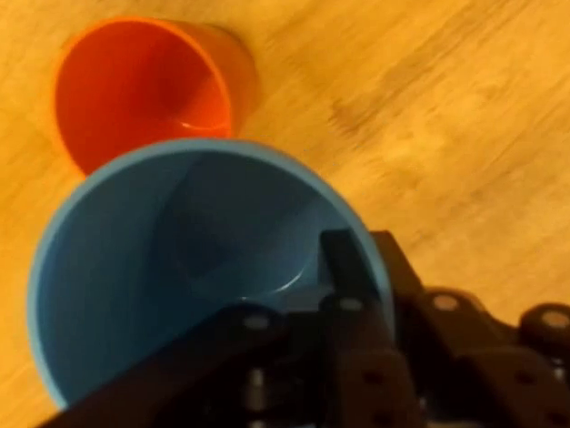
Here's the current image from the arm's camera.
How far back from the lens is point column 29, row 28 (centimeters)? Reply in plain English. Depth: 34.7 cm.
How far back from the lens is point column 65, row 126 (centimeters)? Reply in plain English. Depth: 26.3 cm.
How far back from the lens is point column 195, row 306 (centimeters)? Reply in plain English. Depth: 21.7 cm.
How far back from the lens is point column 132, row 409 (centimeters)? Reply in plain English. Depth: 9.5 cm.
How far back from the lens is point column 14, row 201 (centimeters)? Reply in plain English. Depth: 38.8 cm.
How far back from the lens is point column 408, row 351 (centimeters)? Reply in plain English. Depth: 13.8 cm.
How much distance lies between point column 14, row 281 and point column 195, row 306, point to point (centimeters)? Reply in plain English. About 23.9 cm, straight-line.
How far does point column 14, row 281 lie from the point of view of this shot (centimeters)? Reply in plain English. That's 40.9 cm.
